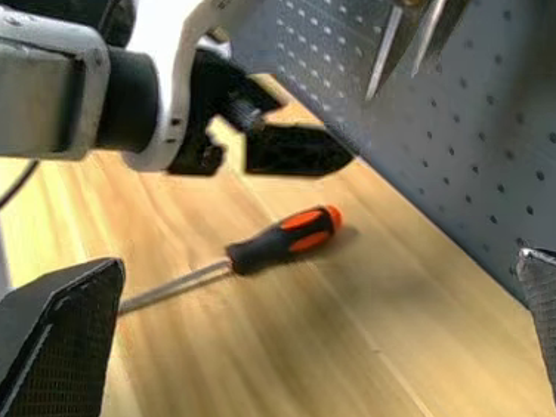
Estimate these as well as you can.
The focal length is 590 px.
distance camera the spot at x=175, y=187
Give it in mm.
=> It's 473 millimeters away.
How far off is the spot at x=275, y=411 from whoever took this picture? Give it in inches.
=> 12.1 inches or so.
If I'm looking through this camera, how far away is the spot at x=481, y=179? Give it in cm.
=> Close to 38.2 centimeters.
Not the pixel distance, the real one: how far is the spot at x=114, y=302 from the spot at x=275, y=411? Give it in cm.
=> About 23.3 centimeters.
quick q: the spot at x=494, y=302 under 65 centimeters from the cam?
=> Yes
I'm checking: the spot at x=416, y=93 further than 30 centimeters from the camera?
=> Yes
